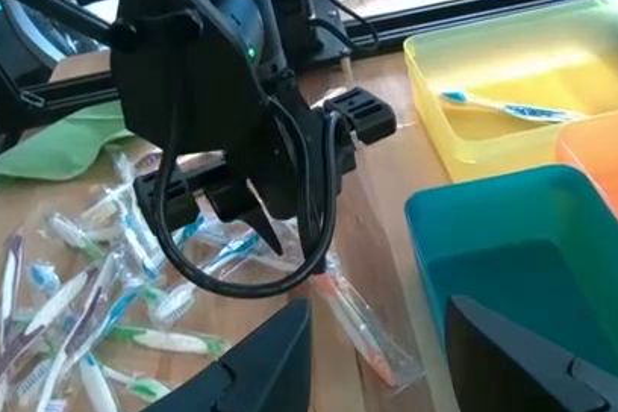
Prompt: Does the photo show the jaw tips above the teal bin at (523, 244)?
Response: no

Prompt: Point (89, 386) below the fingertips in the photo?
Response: yes

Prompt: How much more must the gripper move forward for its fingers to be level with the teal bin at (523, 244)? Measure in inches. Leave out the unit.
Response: 10

